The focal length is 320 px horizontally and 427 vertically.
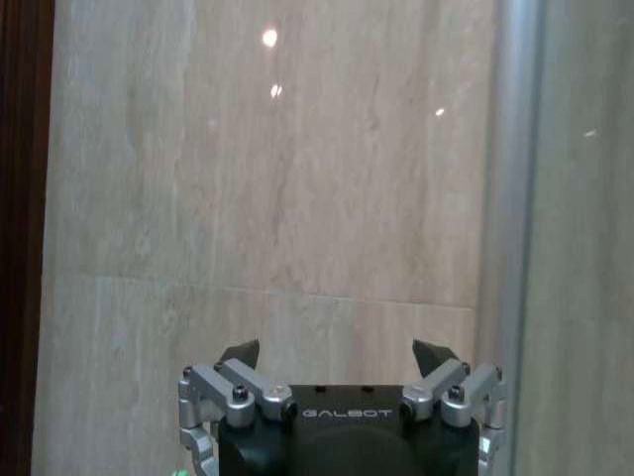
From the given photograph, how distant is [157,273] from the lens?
0.34 meters

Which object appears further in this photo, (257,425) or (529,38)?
(529,38)

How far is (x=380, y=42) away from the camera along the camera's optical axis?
0.35m

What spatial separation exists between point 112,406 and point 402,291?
32.8cm

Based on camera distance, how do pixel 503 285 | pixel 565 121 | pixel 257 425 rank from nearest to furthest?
pixel 257 425 < pixel 503 285 < pixel 565 121

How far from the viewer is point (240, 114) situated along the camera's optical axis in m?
0.34

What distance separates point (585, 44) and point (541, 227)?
0.16m

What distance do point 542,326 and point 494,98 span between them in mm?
206

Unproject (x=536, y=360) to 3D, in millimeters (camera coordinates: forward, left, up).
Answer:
(374, -255, -104)

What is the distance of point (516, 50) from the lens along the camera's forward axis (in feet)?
1.09

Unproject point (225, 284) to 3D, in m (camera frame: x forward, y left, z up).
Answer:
(0.347, 0.102, -0.034)

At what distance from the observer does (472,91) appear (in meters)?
0.36

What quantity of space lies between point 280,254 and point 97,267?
195 millimetres

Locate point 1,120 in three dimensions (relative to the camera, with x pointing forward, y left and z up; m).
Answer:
(0.316, 0.315, 0.090)

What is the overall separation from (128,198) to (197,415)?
0.862 ft

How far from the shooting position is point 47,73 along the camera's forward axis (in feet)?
1.07

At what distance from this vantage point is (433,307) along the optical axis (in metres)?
0.36

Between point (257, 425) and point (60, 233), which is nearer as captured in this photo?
point (257, 425)

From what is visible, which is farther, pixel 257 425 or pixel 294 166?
pixel 294 166

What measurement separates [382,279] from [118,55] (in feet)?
1.10

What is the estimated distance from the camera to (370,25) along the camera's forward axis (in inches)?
13.80

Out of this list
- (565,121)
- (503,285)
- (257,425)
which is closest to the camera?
(257,425)

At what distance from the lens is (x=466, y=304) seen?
1.186 feet
